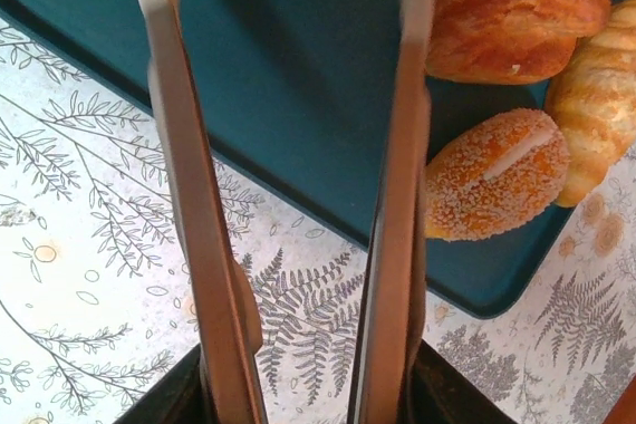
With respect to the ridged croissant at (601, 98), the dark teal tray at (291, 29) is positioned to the left in the frame.
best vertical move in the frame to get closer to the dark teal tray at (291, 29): up
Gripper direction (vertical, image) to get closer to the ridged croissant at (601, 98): up.
